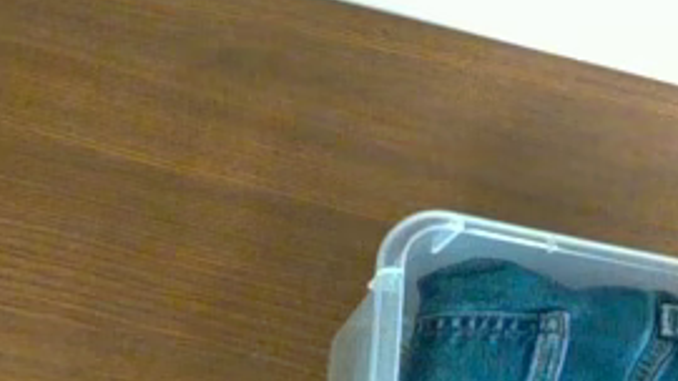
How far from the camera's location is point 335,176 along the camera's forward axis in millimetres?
519

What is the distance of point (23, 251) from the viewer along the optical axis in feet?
1.457

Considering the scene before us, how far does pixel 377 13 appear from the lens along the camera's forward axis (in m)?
0.575

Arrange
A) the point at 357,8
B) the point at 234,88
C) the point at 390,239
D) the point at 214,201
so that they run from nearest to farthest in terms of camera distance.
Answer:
the point at 390,239 → the point at 214,201 → the point at 234,88 → the point at 357,8

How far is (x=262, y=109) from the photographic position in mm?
523

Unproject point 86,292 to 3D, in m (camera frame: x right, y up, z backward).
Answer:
(-0.143, -0.057, -0.446)

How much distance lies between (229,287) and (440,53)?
0.220 meters

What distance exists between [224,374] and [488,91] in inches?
10.31

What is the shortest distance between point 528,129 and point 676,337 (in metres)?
0.216

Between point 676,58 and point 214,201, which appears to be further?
point 676,58

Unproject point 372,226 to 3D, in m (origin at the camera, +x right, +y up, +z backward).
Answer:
(0.018, -0.023, -0.514)

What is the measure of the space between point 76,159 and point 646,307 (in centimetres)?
31.1

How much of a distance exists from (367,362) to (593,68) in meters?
0.334

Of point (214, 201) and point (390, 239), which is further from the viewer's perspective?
point (214, 201)

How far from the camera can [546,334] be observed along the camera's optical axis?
372mm

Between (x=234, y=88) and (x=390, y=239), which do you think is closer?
(x=390, y=239)

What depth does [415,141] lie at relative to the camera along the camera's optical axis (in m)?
0.545

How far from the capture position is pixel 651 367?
38.4cm

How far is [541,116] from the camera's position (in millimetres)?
580

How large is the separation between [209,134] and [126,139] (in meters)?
0.051

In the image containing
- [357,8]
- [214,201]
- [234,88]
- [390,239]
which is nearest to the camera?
[390,239]

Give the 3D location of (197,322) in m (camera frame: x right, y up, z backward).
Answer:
(-0.081, -0.075, -0.458)

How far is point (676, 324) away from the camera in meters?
0.381
